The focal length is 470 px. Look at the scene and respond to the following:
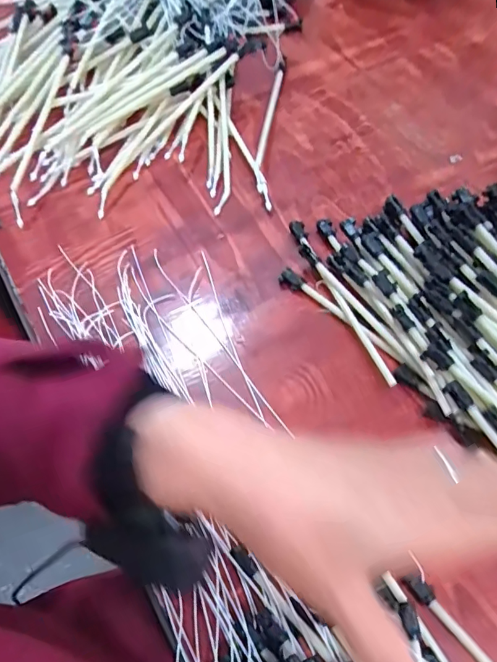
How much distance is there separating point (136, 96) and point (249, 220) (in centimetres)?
19.0

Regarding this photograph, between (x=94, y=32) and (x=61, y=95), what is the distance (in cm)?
8.7

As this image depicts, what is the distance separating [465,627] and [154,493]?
230mm

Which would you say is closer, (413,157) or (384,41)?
(413,157)

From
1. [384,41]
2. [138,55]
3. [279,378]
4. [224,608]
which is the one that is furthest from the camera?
[384,41]

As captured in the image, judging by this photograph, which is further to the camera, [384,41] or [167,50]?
[384,41]

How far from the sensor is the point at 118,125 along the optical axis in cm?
57.0

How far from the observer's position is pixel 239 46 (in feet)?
1.968

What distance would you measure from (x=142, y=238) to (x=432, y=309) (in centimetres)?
28.1

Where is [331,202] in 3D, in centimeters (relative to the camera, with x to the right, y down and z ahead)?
(8.4, -11.6, 51.2)

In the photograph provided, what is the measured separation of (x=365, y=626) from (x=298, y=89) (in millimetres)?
606

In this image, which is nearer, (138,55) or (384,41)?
(138,55)

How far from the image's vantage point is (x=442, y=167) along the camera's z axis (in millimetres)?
536

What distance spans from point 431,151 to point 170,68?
292 mm

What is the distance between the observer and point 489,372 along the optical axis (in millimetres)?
339

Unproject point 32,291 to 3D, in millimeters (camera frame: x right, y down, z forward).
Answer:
(-199, -28, 468)

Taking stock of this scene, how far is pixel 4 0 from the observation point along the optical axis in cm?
77.6

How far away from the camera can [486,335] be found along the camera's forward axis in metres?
0.351

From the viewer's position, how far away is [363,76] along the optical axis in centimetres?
64.5

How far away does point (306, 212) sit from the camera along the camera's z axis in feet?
1.651

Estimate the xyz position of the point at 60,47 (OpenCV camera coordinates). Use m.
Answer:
(-0.201, -0.290, 0.619)

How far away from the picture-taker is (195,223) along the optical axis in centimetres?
50.3

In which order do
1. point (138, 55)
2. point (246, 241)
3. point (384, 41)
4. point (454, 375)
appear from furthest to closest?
point (384, 41)
point (138, 55)
point (246, 241)
point (454, 375)
